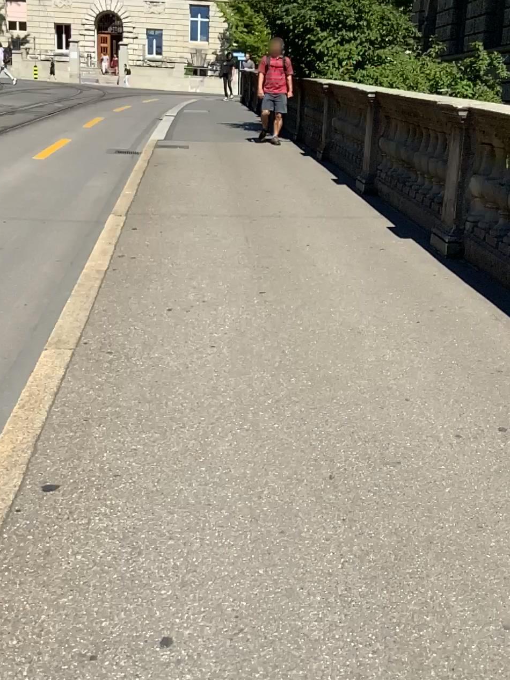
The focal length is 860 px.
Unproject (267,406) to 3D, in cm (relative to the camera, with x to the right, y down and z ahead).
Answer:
(5, 28, 355)

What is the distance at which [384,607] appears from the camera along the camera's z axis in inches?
88.6

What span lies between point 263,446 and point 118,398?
0.74 m

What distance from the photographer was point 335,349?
4.20 m

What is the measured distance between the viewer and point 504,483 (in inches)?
115

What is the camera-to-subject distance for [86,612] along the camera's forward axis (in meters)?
2.21

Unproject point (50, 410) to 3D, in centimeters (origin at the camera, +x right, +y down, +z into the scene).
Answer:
(-82, 28, 347)

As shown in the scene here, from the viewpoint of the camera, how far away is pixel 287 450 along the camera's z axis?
10.4ft

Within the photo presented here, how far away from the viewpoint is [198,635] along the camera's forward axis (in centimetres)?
213

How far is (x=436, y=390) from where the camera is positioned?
3.75 metres

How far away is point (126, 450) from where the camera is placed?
3.13 metres

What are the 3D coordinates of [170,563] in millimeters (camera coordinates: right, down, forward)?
(-240, 637, 2436)

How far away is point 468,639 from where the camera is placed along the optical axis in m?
2.11
